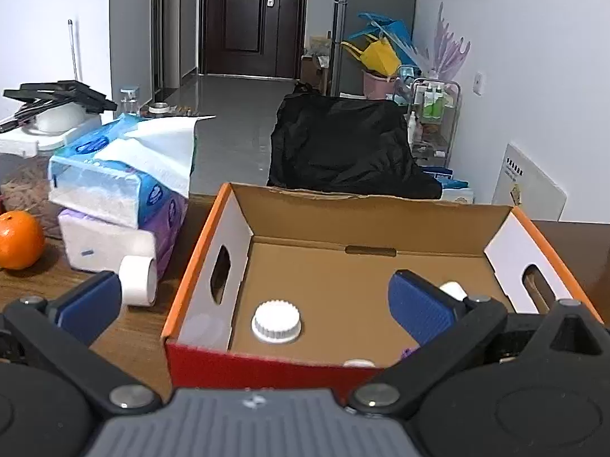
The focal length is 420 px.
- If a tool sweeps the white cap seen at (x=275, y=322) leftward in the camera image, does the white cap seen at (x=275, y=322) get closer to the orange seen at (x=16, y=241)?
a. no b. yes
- b
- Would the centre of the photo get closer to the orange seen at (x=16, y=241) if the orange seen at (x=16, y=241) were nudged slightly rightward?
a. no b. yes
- b
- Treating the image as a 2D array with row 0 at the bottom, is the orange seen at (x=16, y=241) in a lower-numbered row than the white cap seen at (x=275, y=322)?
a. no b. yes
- a
